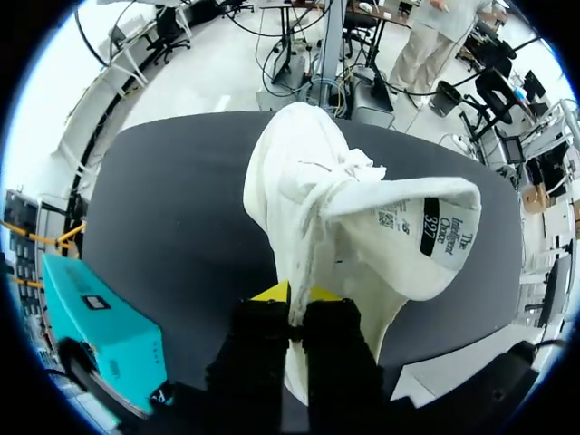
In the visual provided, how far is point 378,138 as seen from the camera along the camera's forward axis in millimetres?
286

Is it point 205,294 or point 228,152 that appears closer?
point 205,294

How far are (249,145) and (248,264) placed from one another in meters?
0.19

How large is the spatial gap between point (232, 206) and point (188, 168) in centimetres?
11.8

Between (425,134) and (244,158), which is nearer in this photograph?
(244,158)

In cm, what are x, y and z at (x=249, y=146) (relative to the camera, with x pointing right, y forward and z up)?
(-7.3, 29.2, 10.9)

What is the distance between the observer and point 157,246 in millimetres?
261

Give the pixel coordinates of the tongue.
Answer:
[426,236]

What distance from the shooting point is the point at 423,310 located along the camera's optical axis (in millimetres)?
215

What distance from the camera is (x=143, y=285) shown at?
0.25 metres

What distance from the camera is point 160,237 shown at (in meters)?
0.26

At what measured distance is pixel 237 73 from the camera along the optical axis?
136.7 centimetres

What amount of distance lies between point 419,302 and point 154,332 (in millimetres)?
425

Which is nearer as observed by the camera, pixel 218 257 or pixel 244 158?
pixel 218 257

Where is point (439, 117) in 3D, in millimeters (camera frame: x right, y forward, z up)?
(1303, 1184, 863)

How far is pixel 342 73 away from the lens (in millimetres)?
863

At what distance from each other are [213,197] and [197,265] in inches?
4.24

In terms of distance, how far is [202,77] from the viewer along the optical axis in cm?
140.8
